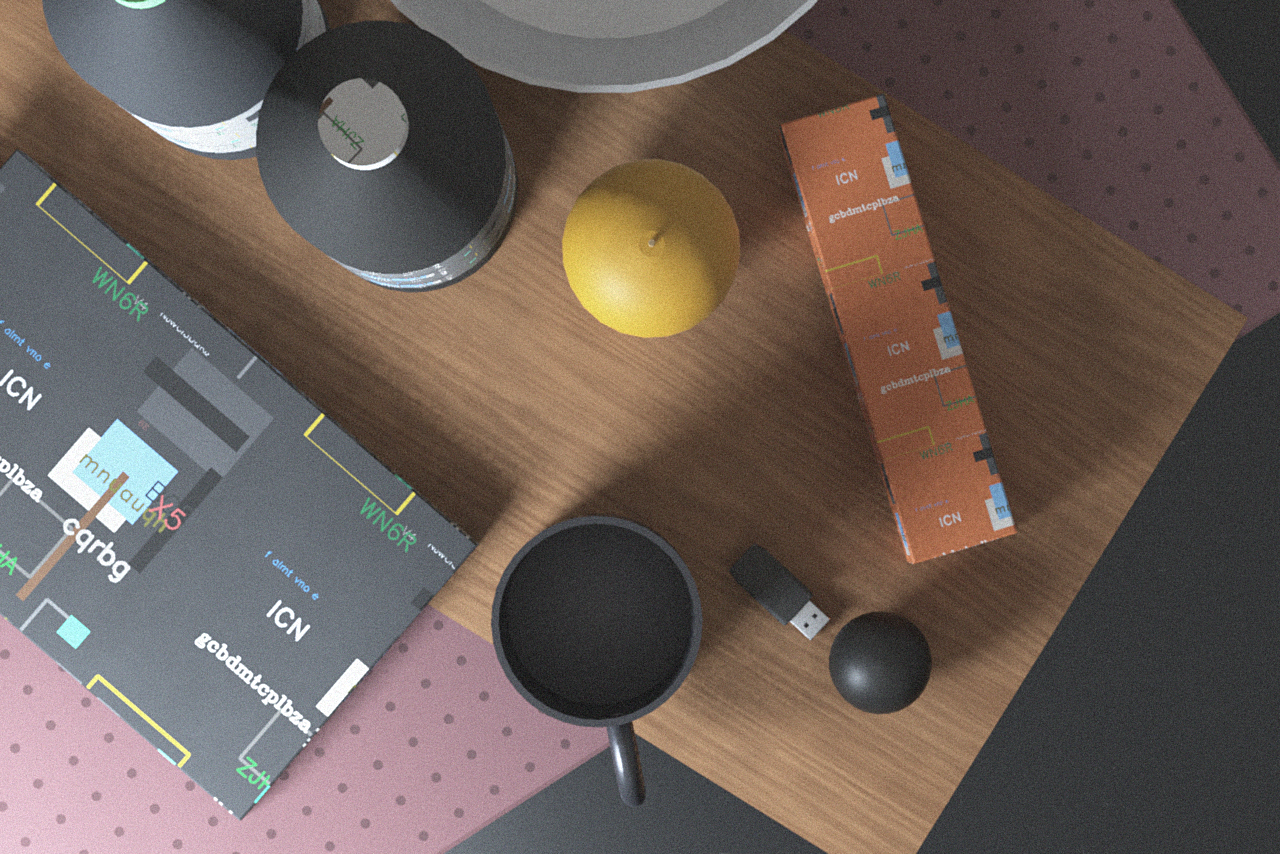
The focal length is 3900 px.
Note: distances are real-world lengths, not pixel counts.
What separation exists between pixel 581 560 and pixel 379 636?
91mm

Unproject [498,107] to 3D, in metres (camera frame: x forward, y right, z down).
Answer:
(1.642, -0.060, -0.135)

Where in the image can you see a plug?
[778, 590]

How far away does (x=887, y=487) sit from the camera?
1623 millimetres

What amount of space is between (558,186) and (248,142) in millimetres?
139

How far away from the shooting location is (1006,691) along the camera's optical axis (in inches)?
64.54

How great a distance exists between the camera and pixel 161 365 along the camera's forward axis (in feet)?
5.31

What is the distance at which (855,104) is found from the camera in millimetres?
1604

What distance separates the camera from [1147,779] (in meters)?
2.27

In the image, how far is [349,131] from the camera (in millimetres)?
1330

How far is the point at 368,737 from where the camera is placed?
163.9 cm

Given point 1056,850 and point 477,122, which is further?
point 1056,850

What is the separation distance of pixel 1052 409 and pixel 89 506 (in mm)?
405

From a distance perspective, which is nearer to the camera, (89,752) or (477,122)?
(477,122)

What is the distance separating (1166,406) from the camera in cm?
164.1

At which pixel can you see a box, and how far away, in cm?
(896,329), 160.3 cm

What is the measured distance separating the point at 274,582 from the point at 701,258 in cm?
22.5

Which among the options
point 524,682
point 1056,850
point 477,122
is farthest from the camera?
point 1056,850

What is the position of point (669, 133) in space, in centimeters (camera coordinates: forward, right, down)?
(164.2, 1.2, -12.4)
